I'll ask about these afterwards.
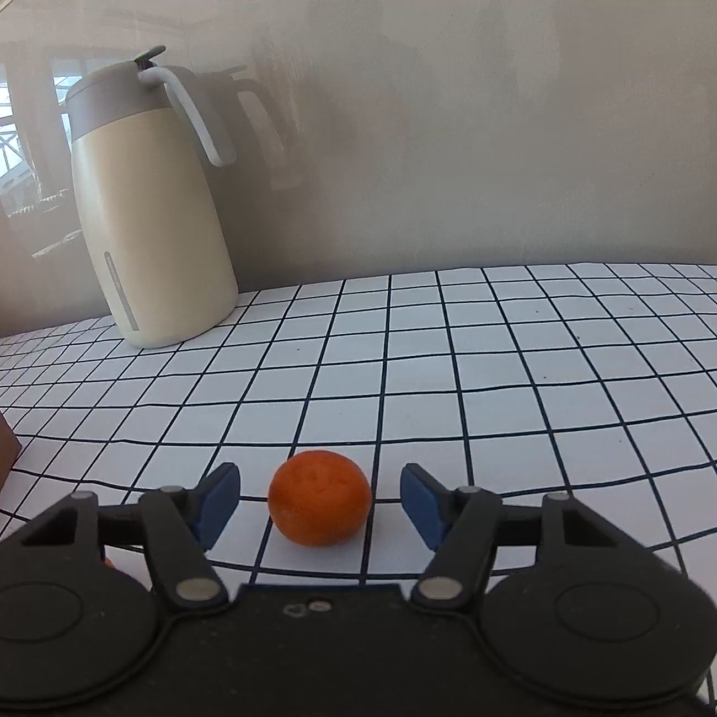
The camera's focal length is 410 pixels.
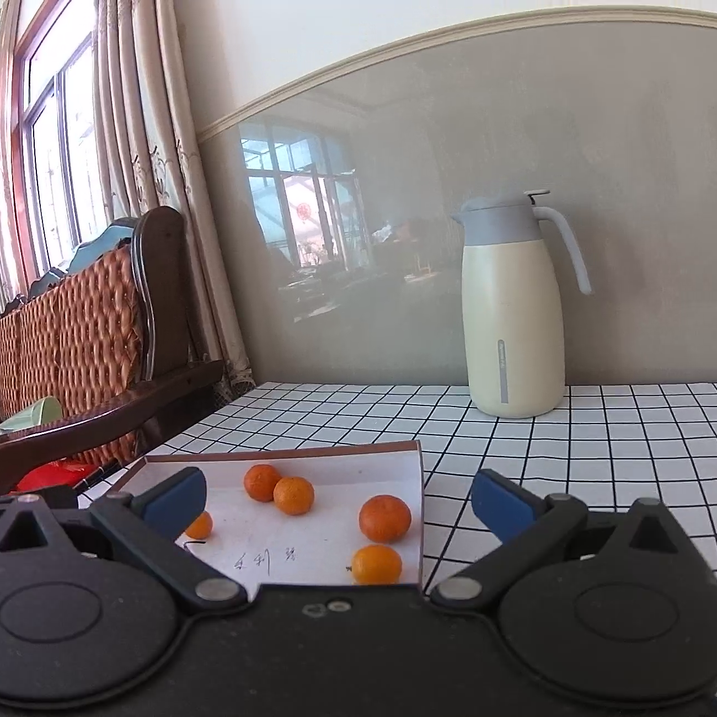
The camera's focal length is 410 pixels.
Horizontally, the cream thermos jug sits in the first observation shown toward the left.
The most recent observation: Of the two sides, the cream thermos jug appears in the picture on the right.
